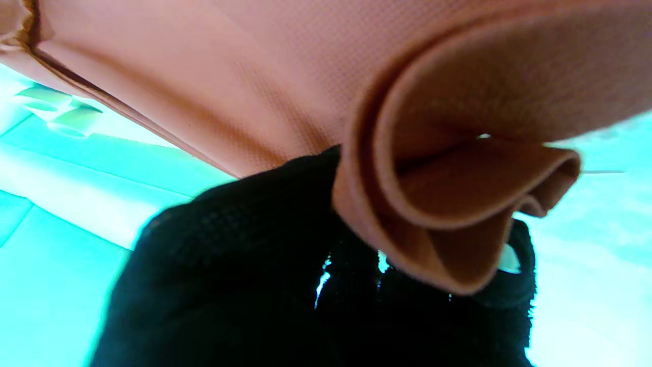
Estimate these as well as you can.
From where the picture was taken, point 80,192 is about 374 millimetres away.
The distance between the camera and point 623,289 comes out to 193 millimetres.
The camera is separated from point 51,309 by 304 millimetres.
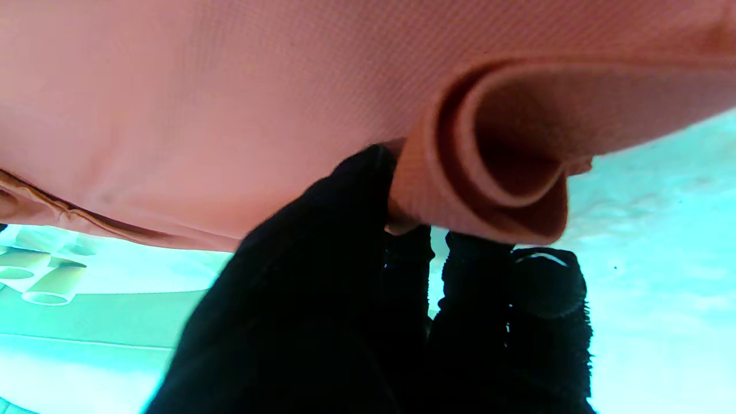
From where the picture was taken, point 717,326 is about 158 millimetres away.
The distance between the camera and point 616,375 comes out to 233 millimetres.
The camera is separated from point 713,207 by 97 millimetres.
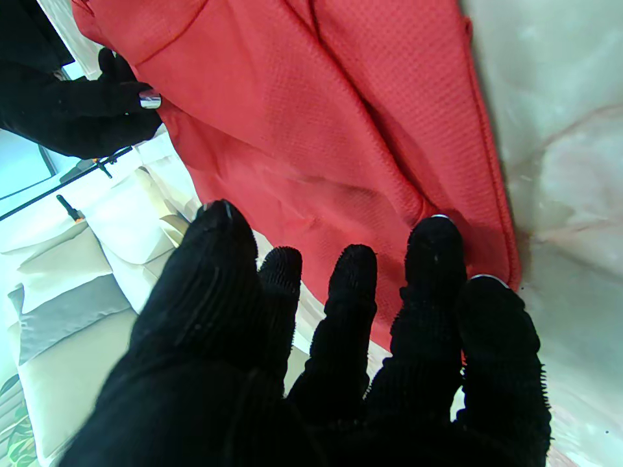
From where the picture was taken, point 25,223 is about 1503 millimetres away.
The distance between the camera and point 553,267 comes out to 115 millimetres.
The camera is separated from point 364,110 by 126 millimetres.
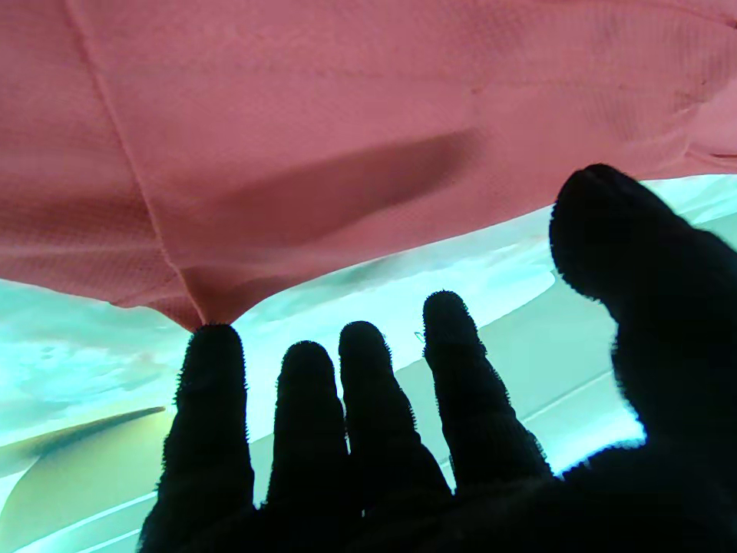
From where the picture was taken, point 649,428 is about 60 millimetres away.
The distance between the camera and point 196,169 comes out to 105 millimetres.
The camera is separated from point 167,92 by 84 millimetres.
